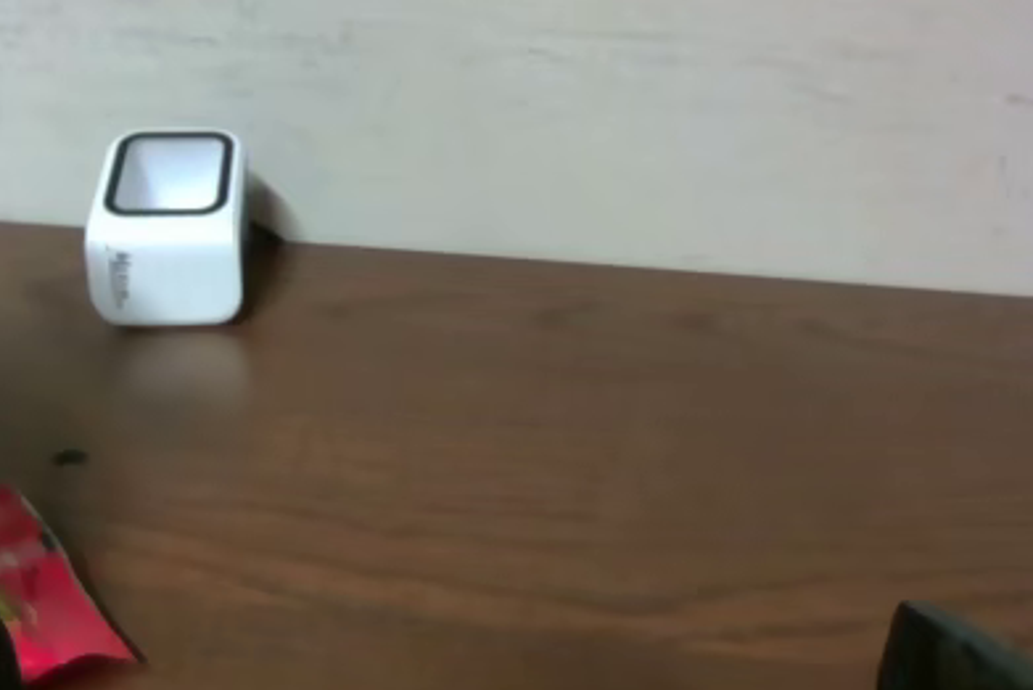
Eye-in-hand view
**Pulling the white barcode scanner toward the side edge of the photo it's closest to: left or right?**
left

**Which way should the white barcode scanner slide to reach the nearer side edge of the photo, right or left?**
left

